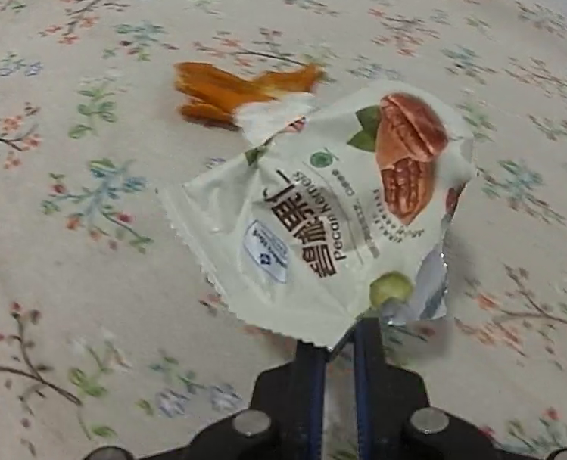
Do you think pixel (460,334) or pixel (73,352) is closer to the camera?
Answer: pixel (73,352)
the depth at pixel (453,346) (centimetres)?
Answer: 17.2
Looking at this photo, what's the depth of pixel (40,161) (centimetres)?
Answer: 19.1
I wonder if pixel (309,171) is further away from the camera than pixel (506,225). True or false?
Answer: false
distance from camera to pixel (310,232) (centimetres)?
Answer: 13.9
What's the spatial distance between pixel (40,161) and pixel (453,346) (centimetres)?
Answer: 19.5
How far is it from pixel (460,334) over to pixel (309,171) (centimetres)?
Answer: 9.4
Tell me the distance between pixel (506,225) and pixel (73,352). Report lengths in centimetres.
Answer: 20.5
